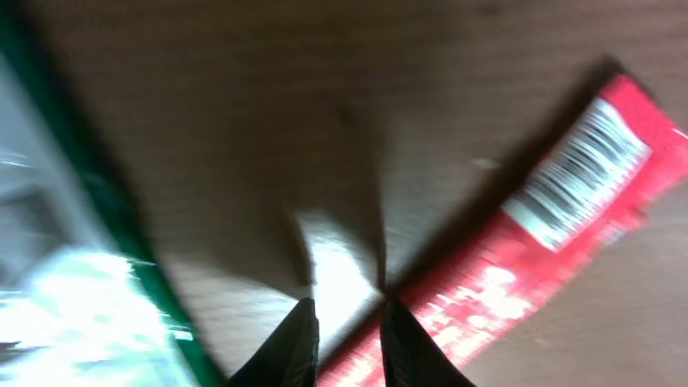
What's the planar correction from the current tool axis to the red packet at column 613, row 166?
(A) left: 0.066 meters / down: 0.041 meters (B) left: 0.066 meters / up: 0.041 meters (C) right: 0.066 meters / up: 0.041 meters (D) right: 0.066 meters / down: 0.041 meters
(C)
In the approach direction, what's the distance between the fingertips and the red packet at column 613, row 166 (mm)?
8 millimeters
